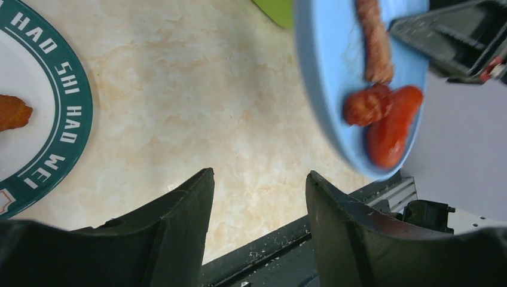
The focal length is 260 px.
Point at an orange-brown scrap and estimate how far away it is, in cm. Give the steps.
Pixel: (9, 112)
Endpoints: (16, 97), (16, 128)
Size in the image = 128 − 97 = 31 px
Real size ≈ 2.5 cm
Distance = focal length × real size ÷ size in the image = 260 × 2.5 ÷ 31 = 21.0 cm
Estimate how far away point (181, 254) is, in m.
0.089
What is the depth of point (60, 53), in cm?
22.6
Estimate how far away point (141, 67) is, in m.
0.292
